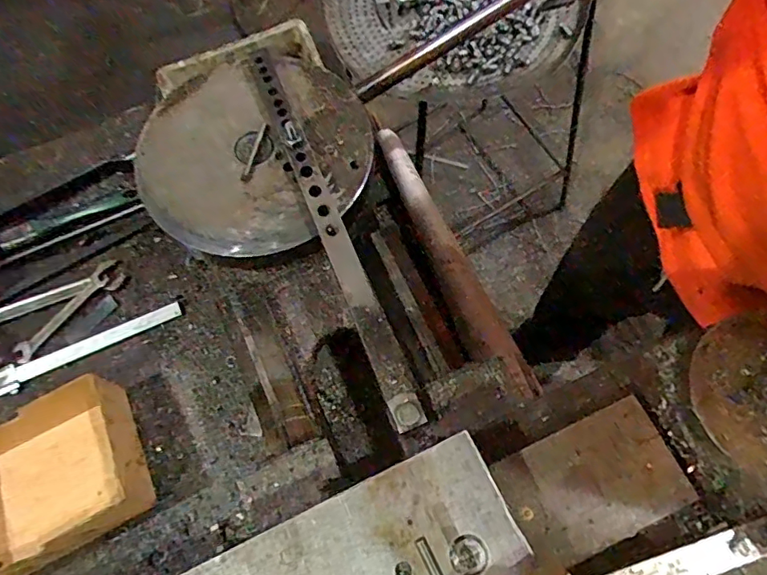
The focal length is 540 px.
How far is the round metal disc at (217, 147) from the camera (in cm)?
42.7
